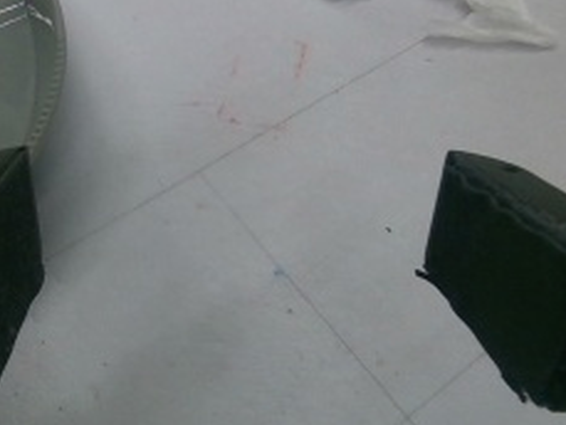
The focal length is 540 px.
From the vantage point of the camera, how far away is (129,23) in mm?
204

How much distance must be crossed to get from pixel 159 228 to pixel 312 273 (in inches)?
1.86

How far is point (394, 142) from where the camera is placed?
0.18 m

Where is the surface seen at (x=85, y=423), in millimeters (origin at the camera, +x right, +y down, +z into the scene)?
(-50, 53, 128)

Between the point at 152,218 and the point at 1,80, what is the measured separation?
0.08m

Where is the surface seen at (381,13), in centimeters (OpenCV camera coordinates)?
(3.7, -7.6, 21.6)

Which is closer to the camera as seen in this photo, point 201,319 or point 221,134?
point 201,319

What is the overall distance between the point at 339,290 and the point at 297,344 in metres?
0.02

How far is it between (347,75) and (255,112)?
0.04 m

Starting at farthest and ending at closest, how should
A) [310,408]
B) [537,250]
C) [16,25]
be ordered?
1. [16,25]
2. [310,408]
3. [537,250]

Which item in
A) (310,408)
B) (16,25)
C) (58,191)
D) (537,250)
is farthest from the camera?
(16,25)

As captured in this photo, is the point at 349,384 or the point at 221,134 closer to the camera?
the point at 349,384

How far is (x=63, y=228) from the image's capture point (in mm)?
155

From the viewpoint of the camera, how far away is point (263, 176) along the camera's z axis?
0.564 ft

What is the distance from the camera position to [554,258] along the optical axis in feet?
0.27

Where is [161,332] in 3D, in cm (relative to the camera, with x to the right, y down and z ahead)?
(-3.3, 3.3, 14.2)

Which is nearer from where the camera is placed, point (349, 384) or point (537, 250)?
point (537, 250)

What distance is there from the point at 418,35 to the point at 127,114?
112 millimetres

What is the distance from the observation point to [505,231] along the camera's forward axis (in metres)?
0.09

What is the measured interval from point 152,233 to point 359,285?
0.204 feet

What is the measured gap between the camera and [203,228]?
160mm

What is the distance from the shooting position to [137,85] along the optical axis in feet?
0.62

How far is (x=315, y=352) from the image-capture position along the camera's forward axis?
0.14m
